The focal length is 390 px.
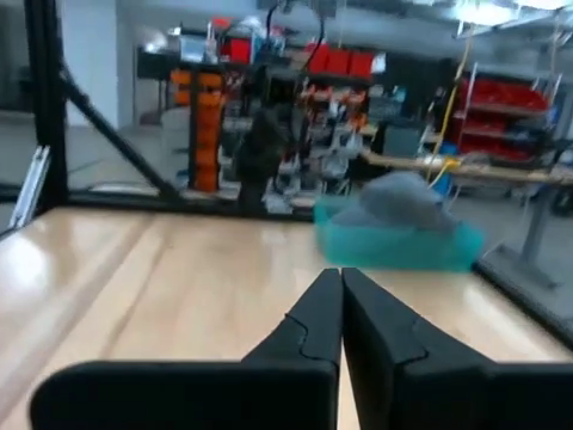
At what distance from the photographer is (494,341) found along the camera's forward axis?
0.434m

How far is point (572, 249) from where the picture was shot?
11.103 ft

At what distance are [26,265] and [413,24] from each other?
16.815 ft

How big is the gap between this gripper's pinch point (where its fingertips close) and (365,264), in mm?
503

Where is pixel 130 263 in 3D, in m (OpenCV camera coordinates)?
(-0.216, 0.067, 0.540)

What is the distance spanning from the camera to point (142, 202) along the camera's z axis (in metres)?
0.755

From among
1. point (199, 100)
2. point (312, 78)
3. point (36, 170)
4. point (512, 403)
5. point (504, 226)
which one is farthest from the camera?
point (504, 226)

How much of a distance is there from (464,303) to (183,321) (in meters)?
0.367

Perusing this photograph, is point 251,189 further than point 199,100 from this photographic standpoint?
No

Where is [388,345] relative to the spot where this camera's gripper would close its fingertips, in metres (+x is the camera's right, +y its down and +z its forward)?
(0.003, 0.002, -0.045)

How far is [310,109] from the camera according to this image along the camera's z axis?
2.329 meters

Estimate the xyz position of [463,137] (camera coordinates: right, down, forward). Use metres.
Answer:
(2.232, -0.968, 4.751)

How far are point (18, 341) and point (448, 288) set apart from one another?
1.724ft

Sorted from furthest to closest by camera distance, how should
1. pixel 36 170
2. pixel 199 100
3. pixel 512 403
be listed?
pixel 199 100
pixel 36 170
pixel 512 403

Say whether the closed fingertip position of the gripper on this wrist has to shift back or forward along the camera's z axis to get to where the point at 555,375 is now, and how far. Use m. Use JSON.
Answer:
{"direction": "back", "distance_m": 0.075}

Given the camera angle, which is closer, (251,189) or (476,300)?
(476,300)

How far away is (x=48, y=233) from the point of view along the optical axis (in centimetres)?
61.4

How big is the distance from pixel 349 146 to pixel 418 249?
182.7cm

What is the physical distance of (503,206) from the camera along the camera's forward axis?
4.511 meters

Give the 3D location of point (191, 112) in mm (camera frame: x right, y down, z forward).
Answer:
(-671, -724, 2756)

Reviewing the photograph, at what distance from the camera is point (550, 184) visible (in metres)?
2.422

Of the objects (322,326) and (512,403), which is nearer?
(512,403)

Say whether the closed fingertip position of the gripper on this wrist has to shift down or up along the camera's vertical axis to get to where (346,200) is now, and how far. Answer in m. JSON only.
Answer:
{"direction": "up", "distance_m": 0.048}

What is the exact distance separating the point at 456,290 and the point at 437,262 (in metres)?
0.062

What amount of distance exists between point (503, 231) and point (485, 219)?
0.324 metres

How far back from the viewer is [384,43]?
4699mm

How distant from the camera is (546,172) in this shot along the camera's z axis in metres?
2.515
